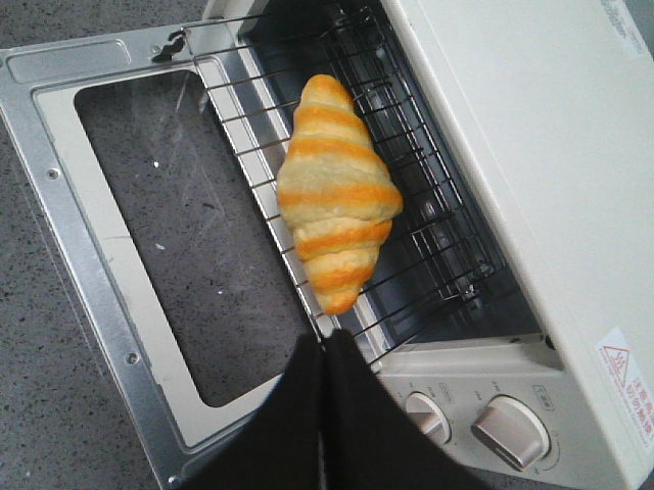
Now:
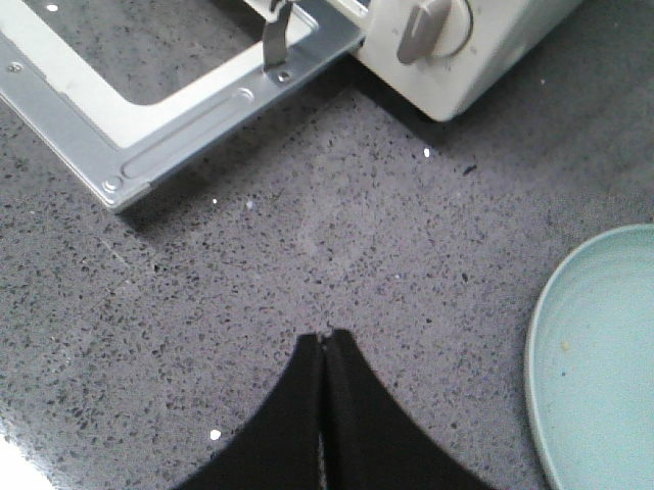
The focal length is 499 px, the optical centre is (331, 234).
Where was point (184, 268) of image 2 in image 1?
out of view
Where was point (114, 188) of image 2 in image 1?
[172, 485]
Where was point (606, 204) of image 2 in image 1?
out of view
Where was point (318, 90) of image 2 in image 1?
hidden
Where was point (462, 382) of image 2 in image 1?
out of view
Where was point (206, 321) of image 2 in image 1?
out of view
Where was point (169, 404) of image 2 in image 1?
out of view
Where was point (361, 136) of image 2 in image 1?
hidden
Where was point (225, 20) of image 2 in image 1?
[285, 285]
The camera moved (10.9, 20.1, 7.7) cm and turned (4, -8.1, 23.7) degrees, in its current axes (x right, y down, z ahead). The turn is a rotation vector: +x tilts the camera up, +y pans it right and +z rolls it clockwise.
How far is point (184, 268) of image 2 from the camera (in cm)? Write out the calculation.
Match in image 1: out of view, so can't triangulate
Depth ≈ 23.4 cm
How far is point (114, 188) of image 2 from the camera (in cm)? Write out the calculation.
Match in image 1: (172, 485)
Lens distortion: small
With the camera's turn undone = (172, 485) rotated by (-4, 8.1, -23.7) degrees = (362, 554)
Parallax in y = 554 - 188 = 366 px
Pixels from centre = 554 - 234 = 320 px
Depth = (focal length · move down - pixels from centre · move ahead) / parallax = (499 · 20.1 - 320 · 7.7) / 366 = (10029.9 - 2464) / 366 = 7565.9 / 366 = 20.7 cm
